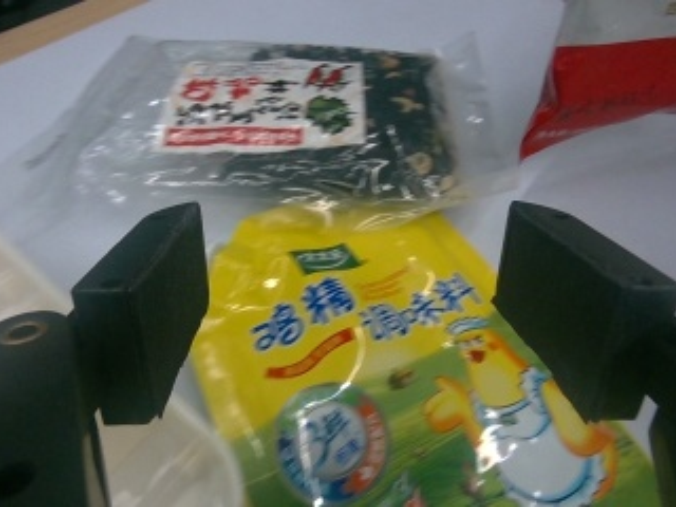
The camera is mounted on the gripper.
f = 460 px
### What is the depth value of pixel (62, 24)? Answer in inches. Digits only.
16.4

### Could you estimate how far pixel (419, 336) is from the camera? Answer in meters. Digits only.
0.192

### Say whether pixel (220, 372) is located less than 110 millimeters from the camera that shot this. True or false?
false

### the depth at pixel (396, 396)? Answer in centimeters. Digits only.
17.2

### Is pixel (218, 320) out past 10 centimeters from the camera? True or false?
true

